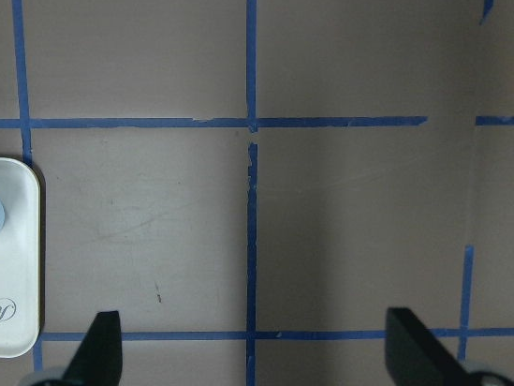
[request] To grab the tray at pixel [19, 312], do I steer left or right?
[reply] left
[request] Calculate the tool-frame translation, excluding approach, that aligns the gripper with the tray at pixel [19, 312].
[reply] left 9.2 inches; down 5.7 inches
